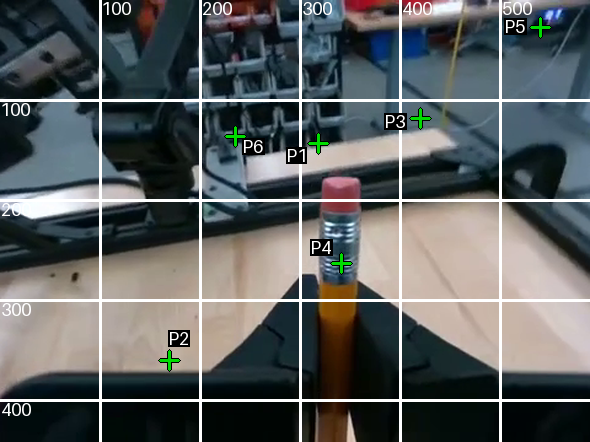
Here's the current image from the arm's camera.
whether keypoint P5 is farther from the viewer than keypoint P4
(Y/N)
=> Y
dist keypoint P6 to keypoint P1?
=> 44 centimeters
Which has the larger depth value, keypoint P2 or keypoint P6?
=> keypoint P6
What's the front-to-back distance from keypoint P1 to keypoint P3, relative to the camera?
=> 58 centimeters
